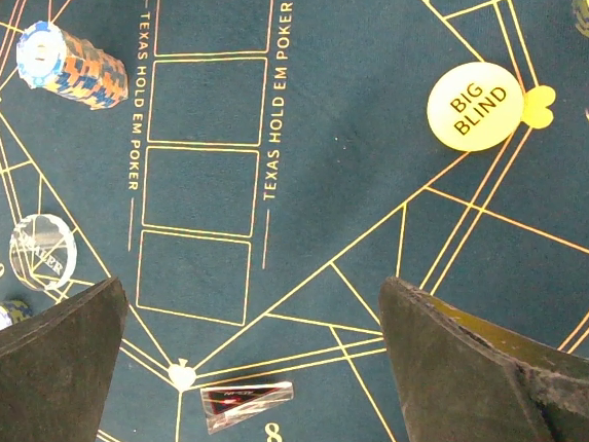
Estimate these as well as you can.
Depth reading at the surface at (x=374, y=16)? Reply in plain English.
=> The camera depth at the surface at (x=374, y=16) is 0.285 meters.
How far from the camera would you say the surface at (x=307, y=327) is? Reply in plain English.
=> The distance between the lens and the surface at (x=307, y=327) is 0.300 meters.
Which one is closer to the lens, the surface at (x=358, y=86) or the surface at (x=87, y=250), in this image? Reply in plain English.
=> In the comparison between the surface at (x=358, y=86) and the surface at (x=87, y=250), the closer to the camera is the surface at (x=358, y=86).
What distance is there between the surface at (x=584, y=163) and the surface at (x=6, y=77)? Reply in plain English.
=> The actual distance between the surface at (x=584, y=163) and the surface at (x=6, y=77) is close to 0.426 meters.
Need depth of the surface at (x=584, y=163) from the camera. Reply in plain English.
=> In this image, the depth of the surface at (x=584, y=163) is roughly 0.259 meters.
Is it the case that the surface at (x=6, y=77) is closer to the camera than the surface at (x=436, y=146)? (Y/N)
=> N
Report the point-to-point distance between the surface at (x=307, y=327) and the surface at (x=87, y=250). Reply in plain English.
=> The distance from the surface at (x=307, y=327) to the surface at (x=87, y=250) is 0.186 meters.
